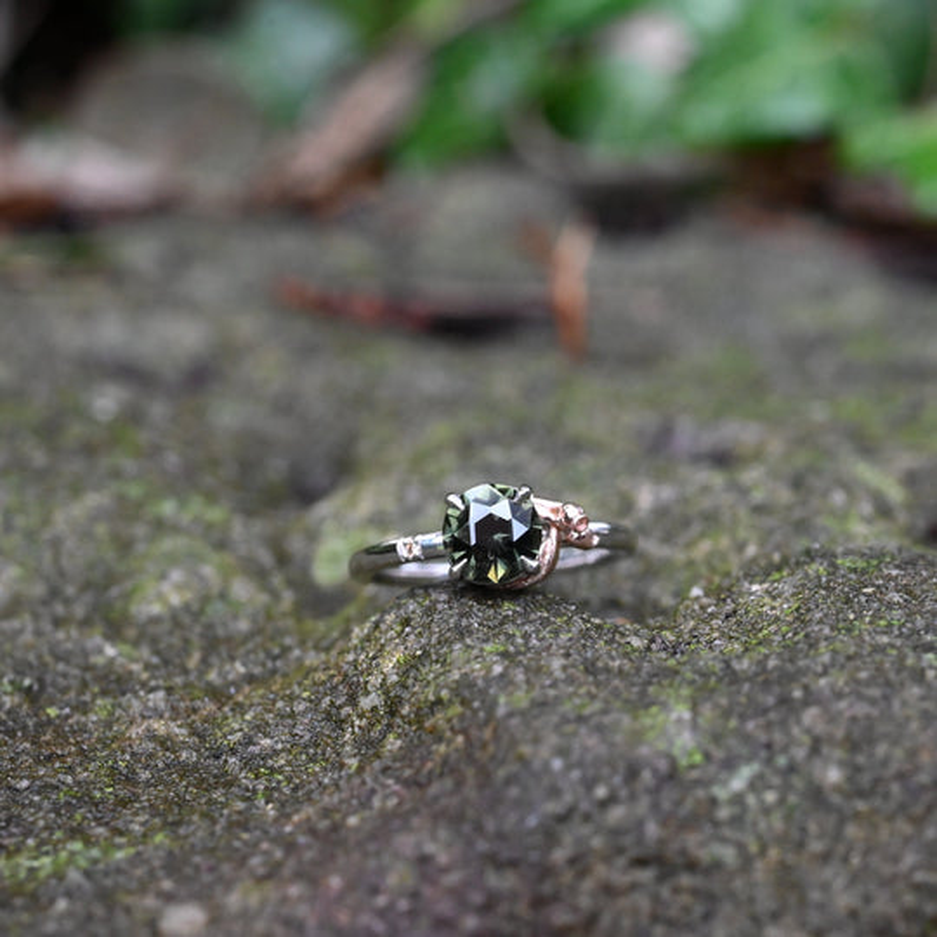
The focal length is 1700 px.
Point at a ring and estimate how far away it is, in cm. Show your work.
Pixel: (495, 542)
Endpoints: (349, 563), (627, 528)
Span in the image = sqrt((627 - 349)^2 + (563 - 528)^2) = 280 px
Actual span: about 2.0 cm
Depth = focal length * actual span / span in the image = 1700 * 2.0 / 280 = 12.1 cm
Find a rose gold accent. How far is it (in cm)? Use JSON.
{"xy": [542, 557], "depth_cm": 12.0}
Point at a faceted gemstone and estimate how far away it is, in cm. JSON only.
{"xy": [493, 535], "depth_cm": 11.8}
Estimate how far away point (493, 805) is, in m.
0.100
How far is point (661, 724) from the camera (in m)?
0.102
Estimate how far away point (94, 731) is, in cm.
11.7
